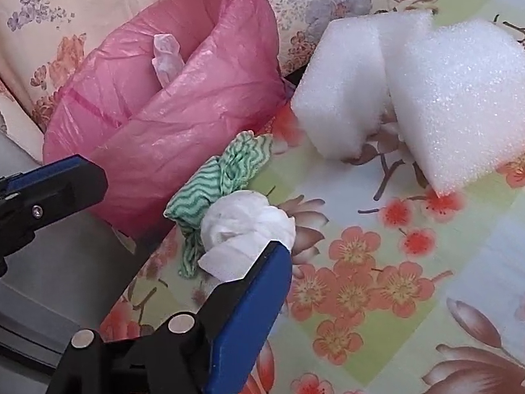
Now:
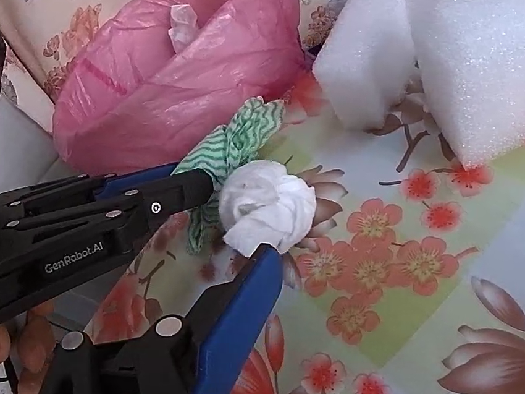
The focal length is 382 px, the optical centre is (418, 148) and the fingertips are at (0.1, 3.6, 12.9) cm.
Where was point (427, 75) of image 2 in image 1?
[399, 109]
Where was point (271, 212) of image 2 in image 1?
[247, 241]
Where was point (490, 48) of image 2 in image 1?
[456, 85]
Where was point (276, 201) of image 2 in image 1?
[252, 231]
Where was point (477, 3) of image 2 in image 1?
[445, 39]
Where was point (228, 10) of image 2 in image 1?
[209, 46]
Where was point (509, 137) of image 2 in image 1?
[479, 165]
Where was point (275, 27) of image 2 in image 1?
[255, 60]
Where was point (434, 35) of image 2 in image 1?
[404, 73]
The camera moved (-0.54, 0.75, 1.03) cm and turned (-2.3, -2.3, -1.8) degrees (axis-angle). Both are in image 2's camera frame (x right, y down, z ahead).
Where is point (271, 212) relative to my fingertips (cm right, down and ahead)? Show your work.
In image 1: (247, 241)
Lens distortion: too large to triangulate
Depth by eye ≈ 16.4 cm
Right of the camera ≈ -6.8 cm
Down from the camera ≈ 2.9 cm
From the fingertips = (right, down, depth) - fingertips = (-6.8, 2.9, 16.4) - (0.1, 3.6, 12.9) = (-6.9, -0.7, 3.5) cm
Between the fingers? no
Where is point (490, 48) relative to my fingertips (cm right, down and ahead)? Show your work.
In image 1: (456, 85)
Lens distortion: too large to triangulate
Depth by eye ≈ 14.7 cm
Right of the camera ≈ 2.8 cm
Down from the camera ≈ -4.0 cm
From the fingertips = (right, down, depth) - fingertips = (2.8, -4.0, 14.7) - (0.1, 3.6, 12.9) = (2.7, -7.6, 1.8) cm
Between the fingers? no
